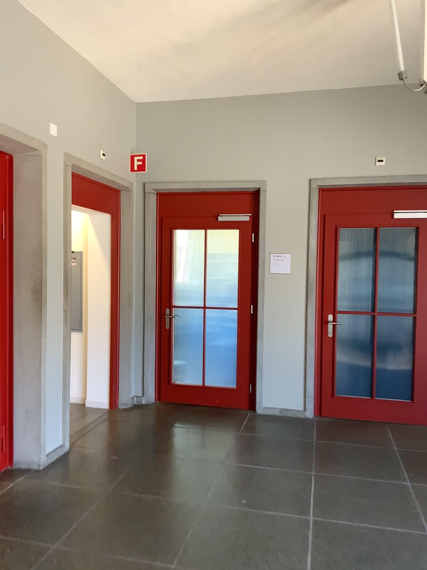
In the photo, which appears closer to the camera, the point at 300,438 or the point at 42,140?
the point at 42,140

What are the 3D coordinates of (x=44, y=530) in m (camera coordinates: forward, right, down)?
(2.75, -0.98, 1.46)

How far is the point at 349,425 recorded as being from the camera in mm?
4691

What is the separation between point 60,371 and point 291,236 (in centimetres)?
264

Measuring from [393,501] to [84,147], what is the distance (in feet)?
12.1

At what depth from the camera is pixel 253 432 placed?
14.6 feet

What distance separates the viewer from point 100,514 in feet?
9.62

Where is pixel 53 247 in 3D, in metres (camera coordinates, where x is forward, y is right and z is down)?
(3.74, -1.26, -0.25)

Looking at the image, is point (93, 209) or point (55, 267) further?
point (93, 209)

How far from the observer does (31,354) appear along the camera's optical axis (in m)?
3.65

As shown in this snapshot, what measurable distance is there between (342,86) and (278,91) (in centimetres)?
65

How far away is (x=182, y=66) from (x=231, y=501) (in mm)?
3549

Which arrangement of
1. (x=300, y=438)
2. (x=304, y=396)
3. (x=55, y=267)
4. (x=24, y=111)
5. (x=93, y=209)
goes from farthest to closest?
(x=304, y=396) → (x=93, y=209) → (x=300, y=438) → (x=55, y=267) → (x=24, y=111)

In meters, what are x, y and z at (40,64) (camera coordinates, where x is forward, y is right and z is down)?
(3.49, -1.28, -1.58)

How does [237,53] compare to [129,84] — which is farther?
[129,84]

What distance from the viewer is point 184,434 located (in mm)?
4359

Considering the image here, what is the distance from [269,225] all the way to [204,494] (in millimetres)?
2782

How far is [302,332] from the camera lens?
4949mm

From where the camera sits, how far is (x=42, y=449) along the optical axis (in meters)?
3.63

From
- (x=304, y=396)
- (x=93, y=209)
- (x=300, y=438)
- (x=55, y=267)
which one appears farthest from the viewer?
(x=304, y=396)

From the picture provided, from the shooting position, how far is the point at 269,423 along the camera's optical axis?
15.5 feet

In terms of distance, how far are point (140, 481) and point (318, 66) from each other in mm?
3693

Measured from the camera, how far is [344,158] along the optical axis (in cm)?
486
